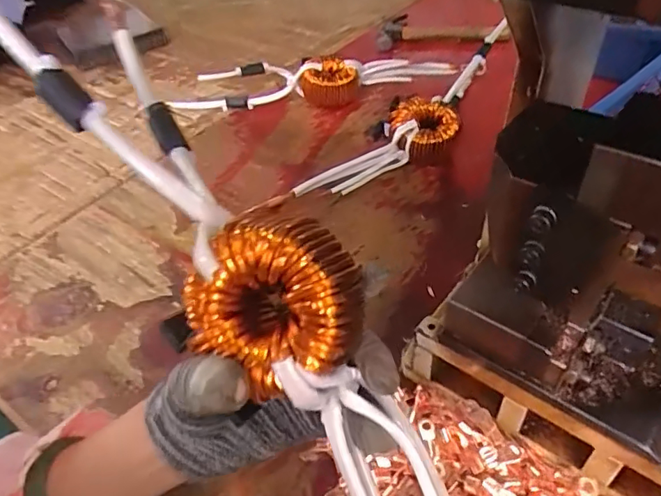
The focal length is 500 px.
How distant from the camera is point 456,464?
13.14 inches

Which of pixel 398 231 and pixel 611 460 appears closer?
pixel 611 460

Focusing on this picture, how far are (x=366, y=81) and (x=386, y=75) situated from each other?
0.032m

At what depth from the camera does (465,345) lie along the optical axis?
32.0 cm

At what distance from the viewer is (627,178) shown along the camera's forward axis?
195 millimetres

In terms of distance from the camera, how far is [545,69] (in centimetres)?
28.0

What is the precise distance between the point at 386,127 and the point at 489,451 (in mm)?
363

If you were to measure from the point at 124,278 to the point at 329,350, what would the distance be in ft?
1.119

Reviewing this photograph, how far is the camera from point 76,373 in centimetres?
40.6

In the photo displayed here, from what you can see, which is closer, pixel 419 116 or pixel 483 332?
pixel 483 332

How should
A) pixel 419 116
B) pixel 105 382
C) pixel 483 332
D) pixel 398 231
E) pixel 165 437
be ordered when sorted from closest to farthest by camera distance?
pixel 165 437, pixel 483 332, pixel 105 382, pixel 398 231, pixel 419 116

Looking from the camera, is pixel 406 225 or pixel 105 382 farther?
pixel 406 225

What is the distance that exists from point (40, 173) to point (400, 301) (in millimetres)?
495

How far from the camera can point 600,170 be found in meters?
0.201

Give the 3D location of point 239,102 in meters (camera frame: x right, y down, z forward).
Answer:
(-0.124, -0.200, 0.680)

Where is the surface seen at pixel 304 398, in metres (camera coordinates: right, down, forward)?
(-0.011, 0.064, 0.211)

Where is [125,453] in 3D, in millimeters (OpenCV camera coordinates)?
(-115, 115, 277)

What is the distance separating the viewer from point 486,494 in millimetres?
317

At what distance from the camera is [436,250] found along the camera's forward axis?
48.1cm

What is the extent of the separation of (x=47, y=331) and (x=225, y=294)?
305mm

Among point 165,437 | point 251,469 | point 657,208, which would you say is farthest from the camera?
point 251,469

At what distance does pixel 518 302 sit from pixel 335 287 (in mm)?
131

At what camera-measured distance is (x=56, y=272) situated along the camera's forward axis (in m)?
0.495
